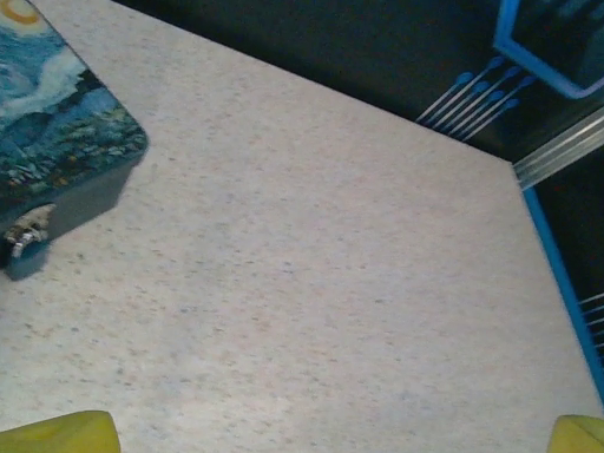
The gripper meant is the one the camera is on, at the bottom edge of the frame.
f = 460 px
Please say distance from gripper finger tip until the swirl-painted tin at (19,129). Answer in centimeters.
25.4 cm
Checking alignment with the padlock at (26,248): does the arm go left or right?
left
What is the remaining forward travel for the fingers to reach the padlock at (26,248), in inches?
6.8 in
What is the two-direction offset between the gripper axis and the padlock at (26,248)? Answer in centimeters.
18.1 cm to the left / 3.9 cm down
